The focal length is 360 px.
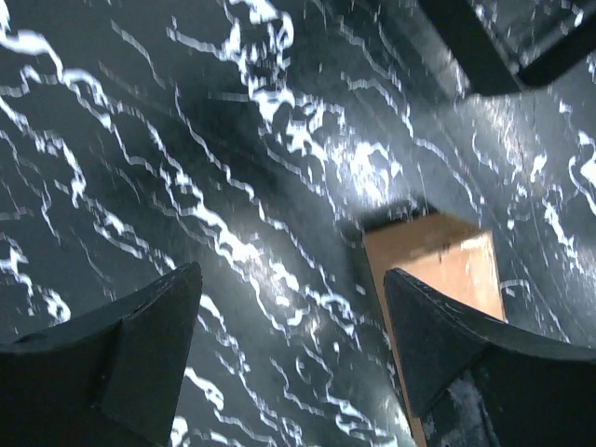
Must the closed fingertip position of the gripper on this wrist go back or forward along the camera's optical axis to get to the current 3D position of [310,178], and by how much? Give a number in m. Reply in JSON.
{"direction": "forward", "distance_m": 0.145}

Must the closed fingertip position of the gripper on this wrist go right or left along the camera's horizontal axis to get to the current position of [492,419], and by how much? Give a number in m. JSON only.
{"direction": "right", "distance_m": 0.039}

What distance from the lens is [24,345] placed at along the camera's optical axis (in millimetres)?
62

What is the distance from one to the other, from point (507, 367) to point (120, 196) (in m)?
0.29

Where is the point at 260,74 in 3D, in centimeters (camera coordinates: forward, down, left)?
(27.2, -11.4, 2.9)

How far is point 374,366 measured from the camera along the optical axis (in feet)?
1.12

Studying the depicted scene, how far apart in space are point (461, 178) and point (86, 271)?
322 millimetres

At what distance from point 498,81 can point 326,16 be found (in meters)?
0.13

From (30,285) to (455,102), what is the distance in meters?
0.38

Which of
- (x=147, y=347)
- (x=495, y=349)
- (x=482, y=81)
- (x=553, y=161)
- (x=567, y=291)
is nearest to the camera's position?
(x=495, y=349)

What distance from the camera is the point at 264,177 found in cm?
29.1

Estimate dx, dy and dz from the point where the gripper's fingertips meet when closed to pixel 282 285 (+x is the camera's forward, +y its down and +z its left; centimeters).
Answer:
(16.6, 3.1, 1.3)

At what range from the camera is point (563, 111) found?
11.64 inches

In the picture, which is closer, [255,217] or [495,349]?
[495,349]

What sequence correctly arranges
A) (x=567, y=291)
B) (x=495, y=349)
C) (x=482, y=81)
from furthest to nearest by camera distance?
1. (x=567, y=291)
2. (x=482, y=81)
3. (x=495, y=349)

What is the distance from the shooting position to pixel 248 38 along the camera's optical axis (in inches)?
10.46

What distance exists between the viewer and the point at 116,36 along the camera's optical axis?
25.9 cm

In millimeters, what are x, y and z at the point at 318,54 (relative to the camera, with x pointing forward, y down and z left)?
(272, -130, -15)

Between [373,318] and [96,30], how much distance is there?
31.7 centimetres

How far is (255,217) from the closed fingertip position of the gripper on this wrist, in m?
0.16

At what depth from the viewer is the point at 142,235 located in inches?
11.62

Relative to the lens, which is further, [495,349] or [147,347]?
[147,347]

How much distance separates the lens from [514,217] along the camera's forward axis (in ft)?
1.03

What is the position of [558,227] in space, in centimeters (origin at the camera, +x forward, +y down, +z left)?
(32.1, 0.1, -23.1)

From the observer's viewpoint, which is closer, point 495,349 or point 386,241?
point 495,349

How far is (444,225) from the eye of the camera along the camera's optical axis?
0.28 m

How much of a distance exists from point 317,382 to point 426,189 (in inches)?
7.99
